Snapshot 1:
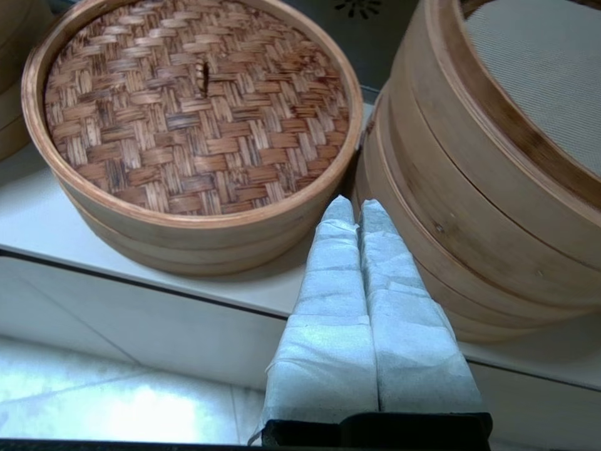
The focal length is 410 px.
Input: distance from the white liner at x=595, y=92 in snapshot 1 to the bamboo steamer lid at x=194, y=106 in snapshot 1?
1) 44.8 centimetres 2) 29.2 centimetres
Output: 2) 29.2 centimetres
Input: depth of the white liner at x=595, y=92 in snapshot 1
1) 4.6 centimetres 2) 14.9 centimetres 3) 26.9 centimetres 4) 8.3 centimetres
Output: 3) 26.9 centimetres
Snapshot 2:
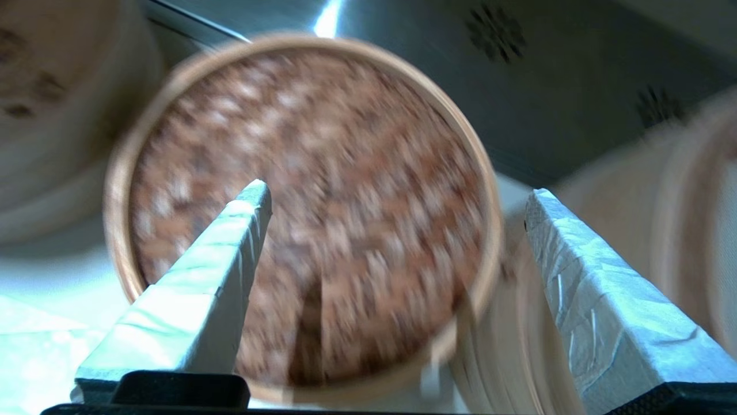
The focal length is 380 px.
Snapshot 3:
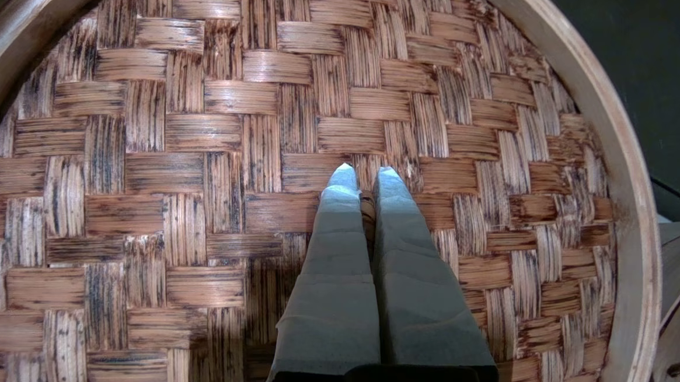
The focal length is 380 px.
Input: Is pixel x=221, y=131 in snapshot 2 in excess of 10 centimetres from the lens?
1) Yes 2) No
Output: 1) Yes
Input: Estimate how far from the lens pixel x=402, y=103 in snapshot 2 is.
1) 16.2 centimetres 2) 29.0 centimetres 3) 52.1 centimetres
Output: 2) 29.0 centimetres
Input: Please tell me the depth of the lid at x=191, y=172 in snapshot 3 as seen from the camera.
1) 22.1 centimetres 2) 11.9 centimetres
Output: 2) 11.9 centimetres
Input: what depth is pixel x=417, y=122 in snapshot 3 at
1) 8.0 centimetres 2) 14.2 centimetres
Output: 2) 14.2 centimetres
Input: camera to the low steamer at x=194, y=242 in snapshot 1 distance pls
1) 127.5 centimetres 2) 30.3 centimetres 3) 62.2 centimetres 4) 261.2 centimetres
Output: 2) 30.3 centimetres
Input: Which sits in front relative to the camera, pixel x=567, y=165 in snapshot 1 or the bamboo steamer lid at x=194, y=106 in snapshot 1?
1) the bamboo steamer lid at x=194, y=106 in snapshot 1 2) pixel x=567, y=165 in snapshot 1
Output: 2) pixel x=567, y=165 in snapshot 1
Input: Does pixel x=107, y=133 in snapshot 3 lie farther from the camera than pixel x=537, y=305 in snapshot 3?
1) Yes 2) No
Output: 2) No
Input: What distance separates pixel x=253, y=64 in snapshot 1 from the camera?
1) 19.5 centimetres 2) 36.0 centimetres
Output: 2) 36.0 centimetres
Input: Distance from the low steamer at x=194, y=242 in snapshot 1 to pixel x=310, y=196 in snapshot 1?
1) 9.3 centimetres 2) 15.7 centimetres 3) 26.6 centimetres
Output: 1) 9.3 centimetres
